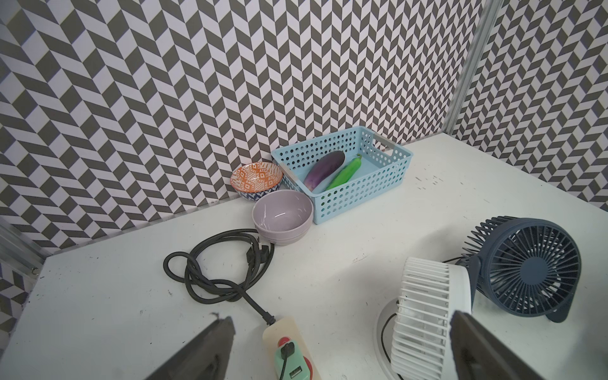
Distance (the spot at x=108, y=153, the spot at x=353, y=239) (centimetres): 47.7
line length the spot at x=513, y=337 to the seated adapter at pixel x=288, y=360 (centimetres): 31.8
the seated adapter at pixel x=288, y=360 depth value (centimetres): 24.5
